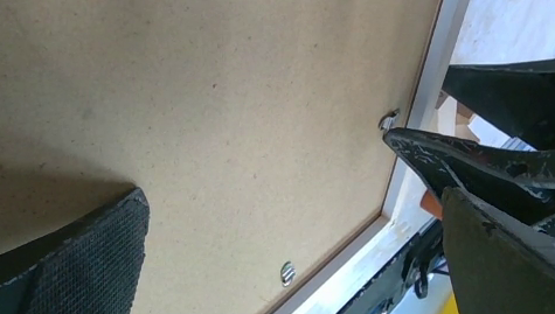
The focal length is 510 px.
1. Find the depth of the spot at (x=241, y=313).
25.3 centimetres from the camera.
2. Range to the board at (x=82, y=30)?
About 11.0 centimetres from the camera.
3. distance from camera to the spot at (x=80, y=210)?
The camera is 13.5 centimetres from the spot at (x=80, y=210).
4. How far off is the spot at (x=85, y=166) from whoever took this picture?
Its depth is about 12.9 centimetres.
